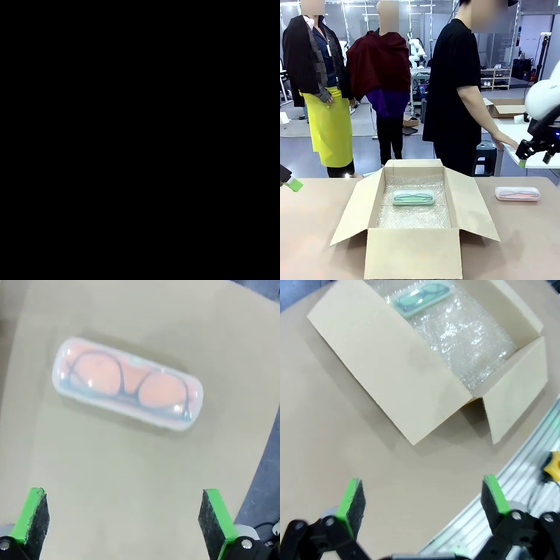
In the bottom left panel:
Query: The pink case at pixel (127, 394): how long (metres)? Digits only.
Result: 0.172
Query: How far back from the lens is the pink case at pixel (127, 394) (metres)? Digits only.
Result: 0.299
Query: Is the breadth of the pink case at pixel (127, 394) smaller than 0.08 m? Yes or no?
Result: Yes
